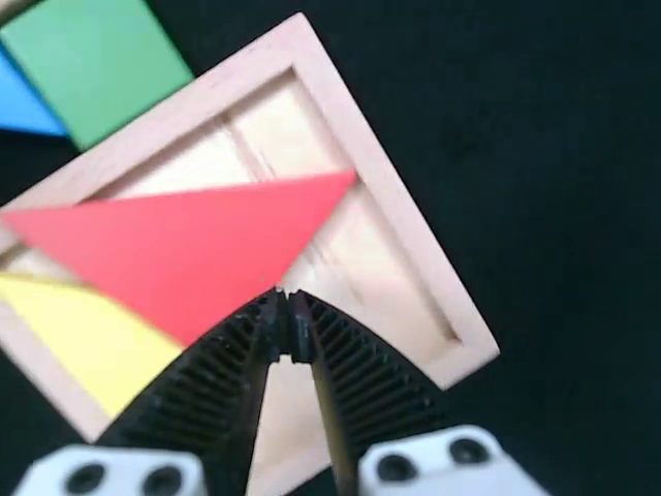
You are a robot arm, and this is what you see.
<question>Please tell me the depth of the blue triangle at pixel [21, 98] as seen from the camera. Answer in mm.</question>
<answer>124mm.</answer>
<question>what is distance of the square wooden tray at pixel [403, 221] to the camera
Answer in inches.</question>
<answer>5.7in.</answer>
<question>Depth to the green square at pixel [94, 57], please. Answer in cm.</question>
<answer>12.3cm.</answer>
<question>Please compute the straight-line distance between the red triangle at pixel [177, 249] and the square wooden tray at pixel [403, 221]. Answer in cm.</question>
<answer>6.9cm.</answer>
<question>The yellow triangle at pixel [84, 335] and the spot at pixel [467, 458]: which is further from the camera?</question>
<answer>The yellow triangle at pixel [84, 335].</answer>
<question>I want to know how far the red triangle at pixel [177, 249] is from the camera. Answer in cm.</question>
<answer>13.9cm.</answer>
